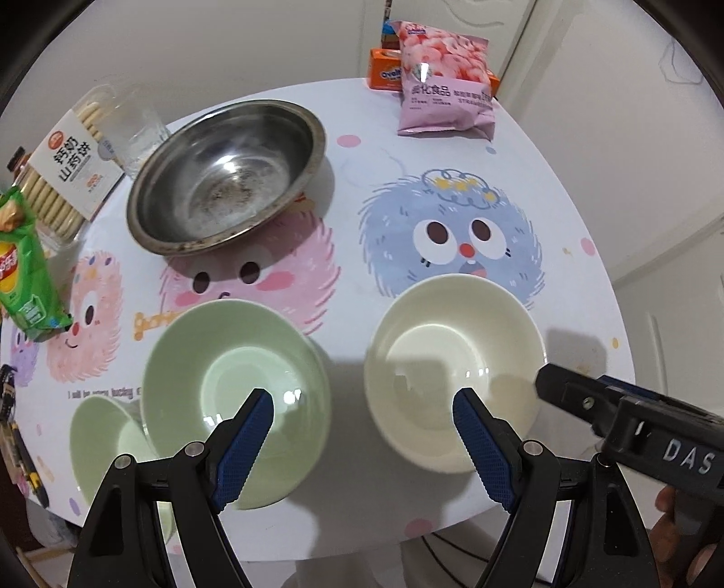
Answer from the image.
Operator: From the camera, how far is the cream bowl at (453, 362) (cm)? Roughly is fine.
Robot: roughly 19 cm
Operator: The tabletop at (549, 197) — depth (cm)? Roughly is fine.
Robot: roughly 26 cm
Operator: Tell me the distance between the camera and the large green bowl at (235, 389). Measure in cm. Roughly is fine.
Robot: roughly 18 cm
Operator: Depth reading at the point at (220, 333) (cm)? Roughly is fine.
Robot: roughly 16 cm
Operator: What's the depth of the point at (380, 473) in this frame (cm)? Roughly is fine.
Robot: roughly 18 cm
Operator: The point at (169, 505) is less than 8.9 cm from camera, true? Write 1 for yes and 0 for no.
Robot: 0
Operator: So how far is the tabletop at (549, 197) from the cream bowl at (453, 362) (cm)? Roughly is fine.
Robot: roughly 25 cm
